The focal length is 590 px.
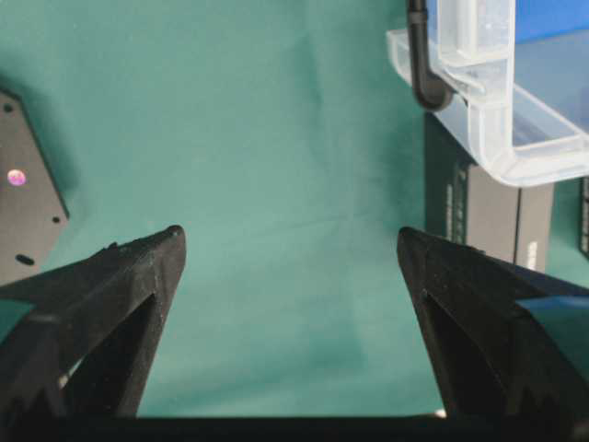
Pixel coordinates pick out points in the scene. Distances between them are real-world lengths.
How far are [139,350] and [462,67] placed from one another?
165mm

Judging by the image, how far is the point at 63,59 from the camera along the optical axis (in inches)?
14.23

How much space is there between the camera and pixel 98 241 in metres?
0.425

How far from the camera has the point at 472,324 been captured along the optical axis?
0.109 m

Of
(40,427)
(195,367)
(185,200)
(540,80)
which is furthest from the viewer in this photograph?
(195,367)

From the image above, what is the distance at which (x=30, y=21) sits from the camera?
349 millimetres

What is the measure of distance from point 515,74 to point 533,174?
0.371ft

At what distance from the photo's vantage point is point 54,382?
0.093 metres

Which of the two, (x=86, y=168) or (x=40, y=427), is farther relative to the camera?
(x=86, y=168)

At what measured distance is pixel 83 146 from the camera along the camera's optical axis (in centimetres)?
38.9

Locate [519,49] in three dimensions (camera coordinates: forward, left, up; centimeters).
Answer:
(37.1, -14.9, 10.6)

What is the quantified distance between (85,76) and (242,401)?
0.308 meters

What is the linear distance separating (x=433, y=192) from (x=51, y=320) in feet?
1.137

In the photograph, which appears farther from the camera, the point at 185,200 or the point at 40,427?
the point at 185,200

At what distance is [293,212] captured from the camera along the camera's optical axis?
1.416ft

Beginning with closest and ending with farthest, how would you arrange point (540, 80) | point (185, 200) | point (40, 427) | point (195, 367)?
point (40, 427) → point (540, 80) → point (185, 200) → point (195, 367)

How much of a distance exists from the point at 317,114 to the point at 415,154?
0.079 meters

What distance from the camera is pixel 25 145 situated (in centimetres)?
36.7

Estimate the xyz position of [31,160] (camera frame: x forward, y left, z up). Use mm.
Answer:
(372, 162, 35)

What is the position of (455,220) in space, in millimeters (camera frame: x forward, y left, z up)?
(369, -107, -3)

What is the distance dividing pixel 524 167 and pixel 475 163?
0.249ft

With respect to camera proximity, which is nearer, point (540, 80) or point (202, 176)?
point (540, 80)

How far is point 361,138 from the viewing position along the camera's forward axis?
16.14 inches
